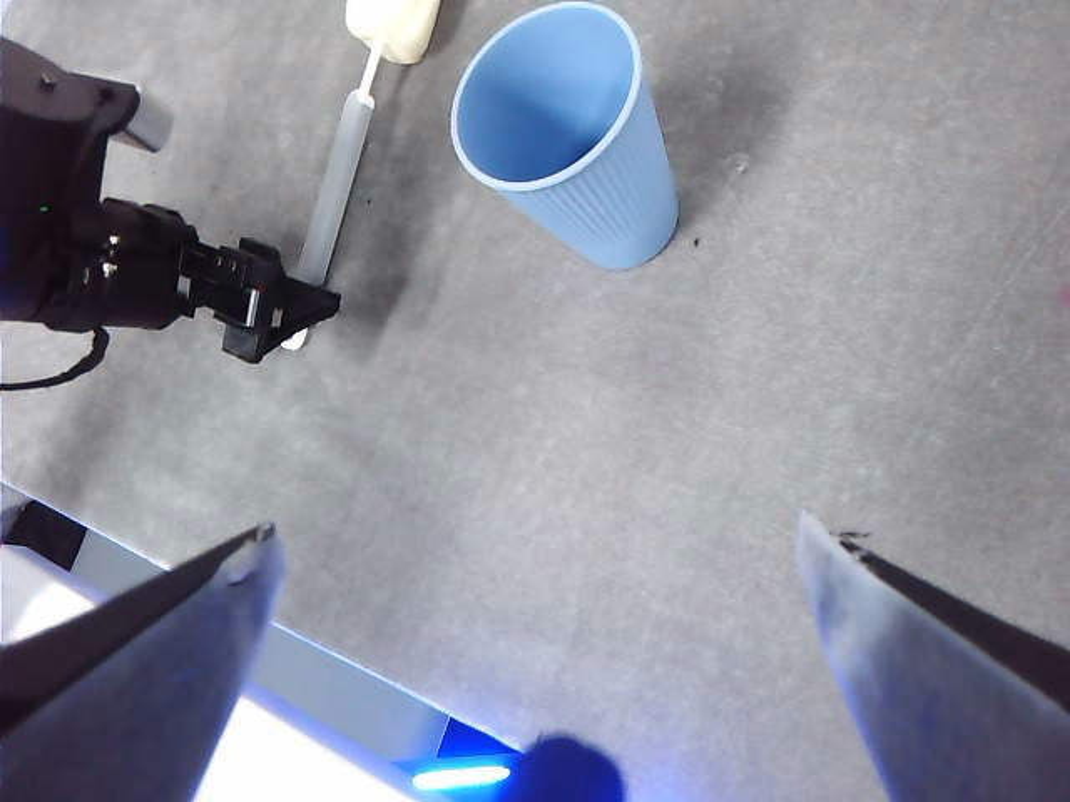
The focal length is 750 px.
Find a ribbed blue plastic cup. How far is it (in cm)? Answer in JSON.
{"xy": [555, 126], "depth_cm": 36.2}
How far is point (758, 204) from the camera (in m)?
0.365
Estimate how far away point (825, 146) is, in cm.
35.9
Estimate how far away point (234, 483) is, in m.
0.456
